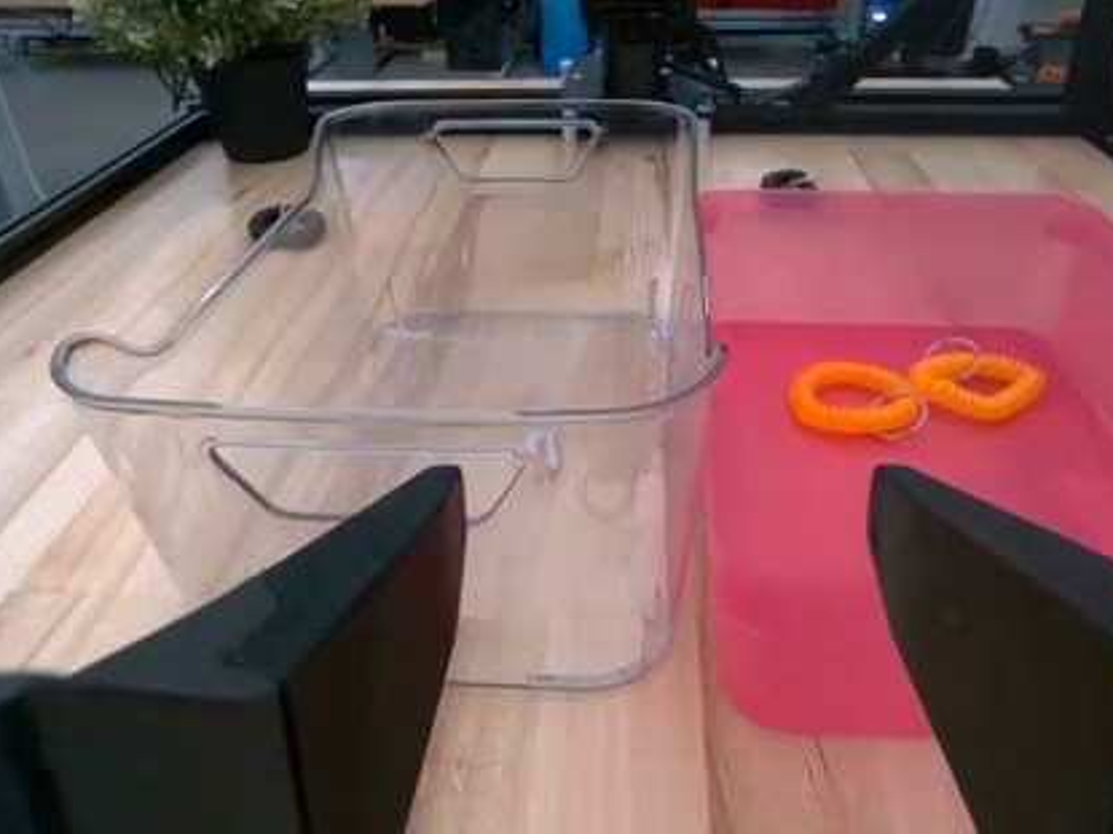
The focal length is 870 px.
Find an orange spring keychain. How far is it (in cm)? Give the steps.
Position in the image: (894, 417)
Opposite edges: (789, 392), (923, 406)
Apparent span = √((923 - 789)² + (406 - 392)²) = 135 px
True span ≈ 5.7 cm
Distance from the camera = focal length × true span / apparent span = 870 × 5.7 / 135 = 36.7 cm
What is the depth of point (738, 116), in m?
0.750
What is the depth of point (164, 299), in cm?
48.7
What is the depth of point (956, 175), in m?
0.661
